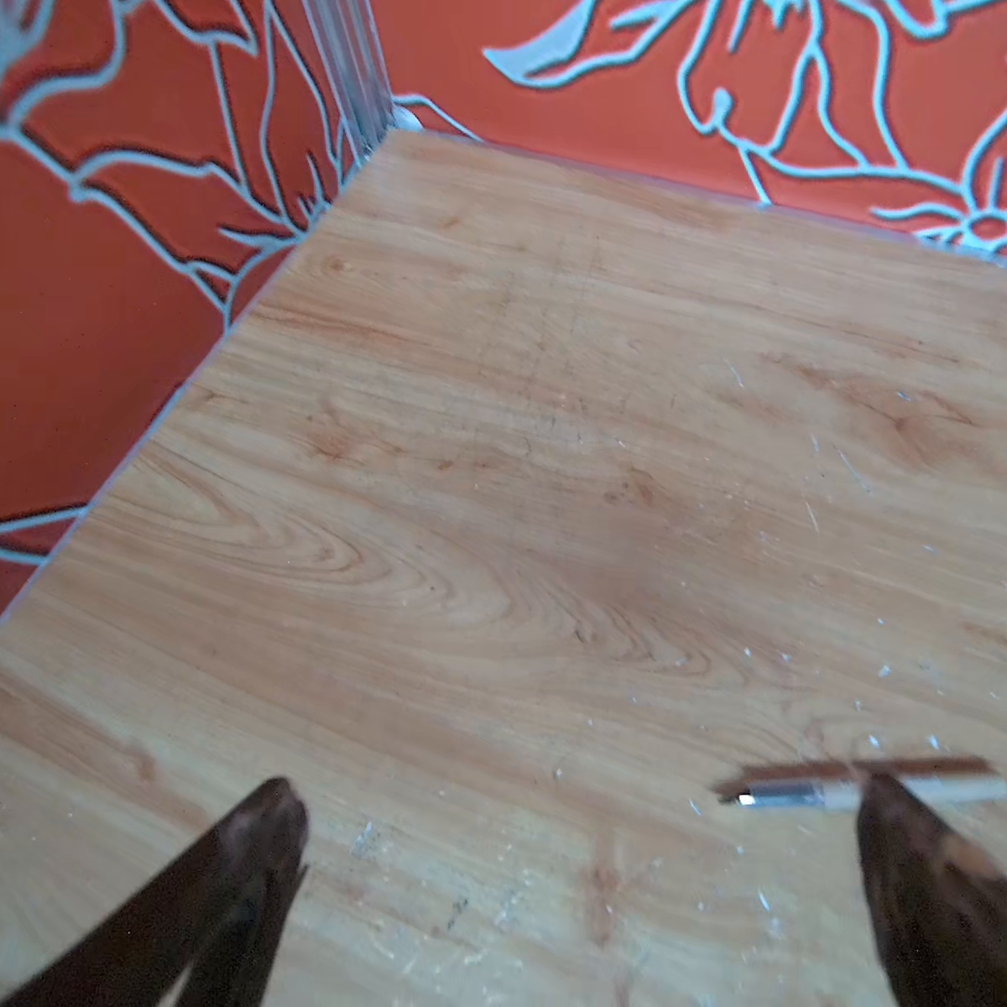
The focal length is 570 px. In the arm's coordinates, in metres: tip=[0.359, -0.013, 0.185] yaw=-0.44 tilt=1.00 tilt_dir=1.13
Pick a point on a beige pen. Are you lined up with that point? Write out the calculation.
Beige pen: pixel (795, 795)
Going straight down, the gripper lands at: (565, 831)
Error right in the image: about 0.099 m
Error up in the image: about 0.011 m
Image right, in the arm's axes = (cos(yaw), sin(yaw)) = (cos(-0.44), sin(-0.44)) = (0.905, -0.426)
Image up, in the arm's axes = (-sin(yaw), cos(yaw)) = (0.426, 0.905)
Move = error right * image right + error up * image up = 0.099 * (0.905, -0.426) + 0.011 * (0.426, 0.905) = (0.094, -0.032) m
Target = tip + move = (0.359, -0.013) + (0.094, -0.032) = (0.453, -0.045) m
Distance to move = sqrt(0.094^2 + (-0.032)^2) = 0.099 m
Lined up (within 0.02 m)? 0.099 >= 0.02, so no
